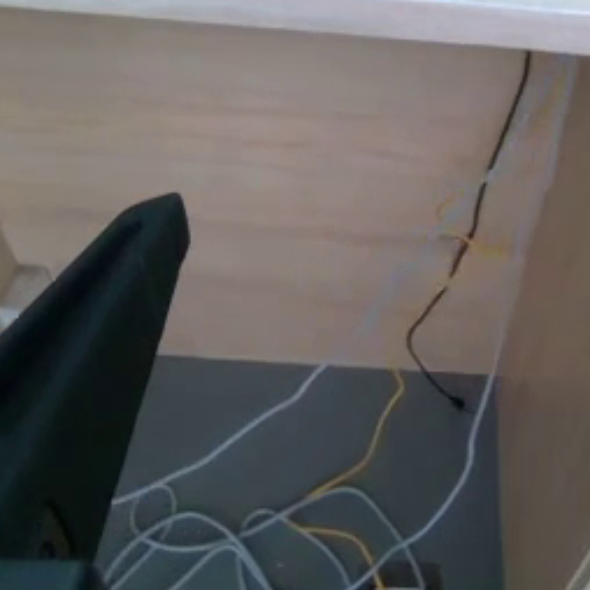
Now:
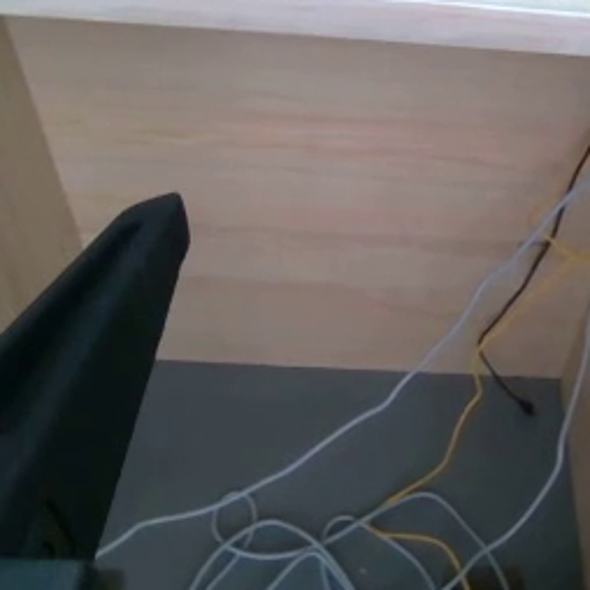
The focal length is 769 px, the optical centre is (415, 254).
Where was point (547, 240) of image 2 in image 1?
[464, 234]
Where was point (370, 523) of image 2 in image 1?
[289, 517]
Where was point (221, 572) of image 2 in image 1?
[135, 564]
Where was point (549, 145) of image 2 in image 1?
[458, 138]
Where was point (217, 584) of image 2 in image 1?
[129, 576]
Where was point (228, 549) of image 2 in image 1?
[144, 541]
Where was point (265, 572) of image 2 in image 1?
[180, 565]
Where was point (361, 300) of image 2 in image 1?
[286, 293]
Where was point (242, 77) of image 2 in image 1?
[145, 66]
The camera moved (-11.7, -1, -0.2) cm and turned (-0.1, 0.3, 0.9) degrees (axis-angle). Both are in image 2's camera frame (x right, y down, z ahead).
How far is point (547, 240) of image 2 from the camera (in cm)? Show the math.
Same point in image 1: (464, 234)
Lens distortion: small
With the camera's turn undone = (464, 234) rotated by (0.1, -0.3, -0.9) degrees = (460, 232)
Parallax in x = 460 - 547 = -87 px
Pixels from centre = 460 - 415 = 45 px
Depth = (focal length · move right - pixels from centre · move ahead) / parallax = (769 · (-11.7) - 45 · (-0.2)) / (-87) = (-8997.3 - (-9)) / (-87) = -8988.3 / (-87) = 103.3 cm
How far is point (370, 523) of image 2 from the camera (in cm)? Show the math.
Same point in image 1: (289, 517)
Lens distortion: small
With the camera's turn undone = (289, 517) rotated by (0.1, -0.3, -0.9) degrees = (289, 518)
Parallax in x = 289 - 370 = -81 px
Pixels from centre = 289 - 415 = -126 px
Depth = (focal length · move right - pixels from centre · move ahead) / parallax = (769 · (-11.7) - (-126) · (-0.2)) / (-81) = (-8997.3 - 25.2) / (-81) = -9022.5 / (-81) = 111.4 cm
